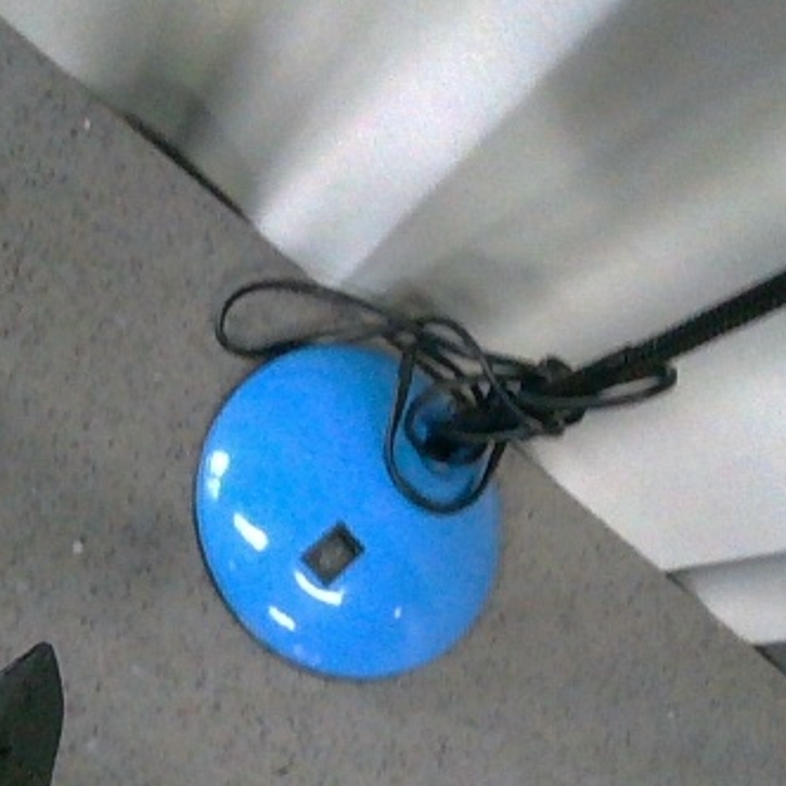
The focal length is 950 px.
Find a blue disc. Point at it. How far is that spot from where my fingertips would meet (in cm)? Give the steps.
Where the fingertips would meet: pixel (429, 673), depth ≈ 10.0 cm
Blue disc: pixel (351, 581), depth ≈ 35.1 cm
Ahead = object depth - fingertip depth = 35.1 - 10.0 = 25.1 cm
Right of the fingertips ≈ -0.9 cm
Down from the fingertips ≈ 2.2 cm
Distance = √(ahead² + right² + down²) = √(25.1² + (-0.9)² + 2.2²) = 25.2 cm
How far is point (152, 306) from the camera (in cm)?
36.9
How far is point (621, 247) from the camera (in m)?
0.34
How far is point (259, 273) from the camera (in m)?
0.40
